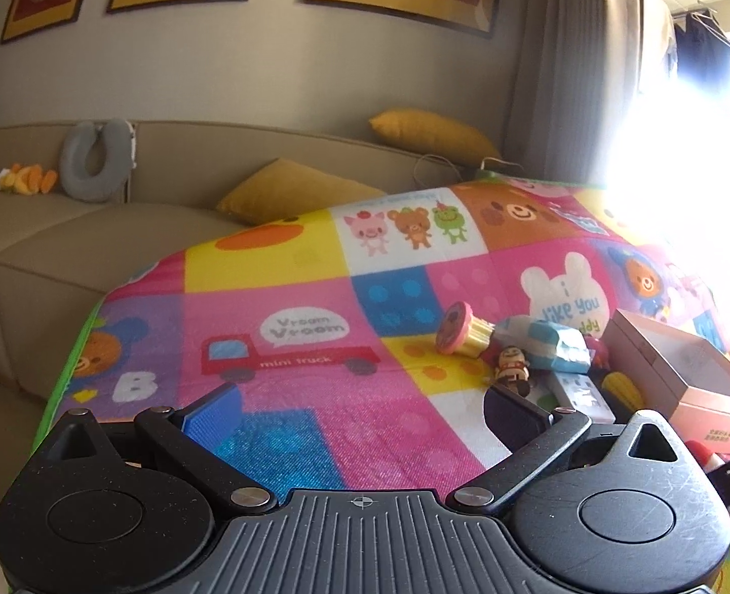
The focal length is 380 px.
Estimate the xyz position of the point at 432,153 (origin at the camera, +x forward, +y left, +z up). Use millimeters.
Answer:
(1070, -204, 428)

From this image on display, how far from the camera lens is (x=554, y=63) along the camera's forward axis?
0.856 metres

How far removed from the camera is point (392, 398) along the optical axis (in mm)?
298

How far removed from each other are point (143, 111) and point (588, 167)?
5.052ft

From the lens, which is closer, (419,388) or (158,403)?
(158,403)

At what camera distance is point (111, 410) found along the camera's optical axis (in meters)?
0.217

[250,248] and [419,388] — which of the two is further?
[250,248]

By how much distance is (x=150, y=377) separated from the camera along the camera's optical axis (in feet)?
0.868

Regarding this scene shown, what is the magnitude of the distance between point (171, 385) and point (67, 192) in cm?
122.3

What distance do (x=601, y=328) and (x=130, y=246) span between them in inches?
36.81

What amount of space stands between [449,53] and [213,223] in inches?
40.00

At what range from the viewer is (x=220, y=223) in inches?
36.61

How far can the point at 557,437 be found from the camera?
0.264 feet

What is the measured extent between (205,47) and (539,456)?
157.9 cm

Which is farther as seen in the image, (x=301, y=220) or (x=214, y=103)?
(x=214, y=103)

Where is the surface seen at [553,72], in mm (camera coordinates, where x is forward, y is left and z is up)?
(873, -559, 660)

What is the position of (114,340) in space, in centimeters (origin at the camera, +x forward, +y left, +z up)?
(30.7, 24.2, -4.2)

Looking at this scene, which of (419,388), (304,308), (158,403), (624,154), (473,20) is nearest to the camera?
(158,403)

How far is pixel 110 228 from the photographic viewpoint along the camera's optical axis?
2.761ft

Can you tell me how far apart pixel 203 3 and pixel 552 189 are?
1428mm

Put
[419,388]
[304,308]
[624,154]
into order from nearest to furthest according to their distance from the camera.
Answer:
[419,388] → [304,308] → [624,154]

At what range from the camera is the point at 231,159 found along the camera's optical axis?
3.547 feet

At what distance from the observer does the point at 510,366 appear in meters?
0.329
